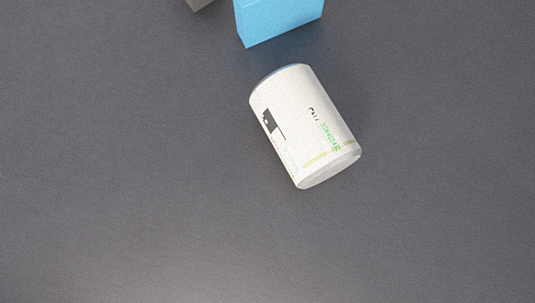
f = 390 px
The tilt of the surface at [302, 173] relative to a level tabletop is 54 deg.
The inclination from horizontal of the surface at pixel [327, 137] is 8 deg.
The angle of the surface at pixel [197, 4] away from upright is 0 deg.
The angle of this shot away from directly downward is 16 deg.
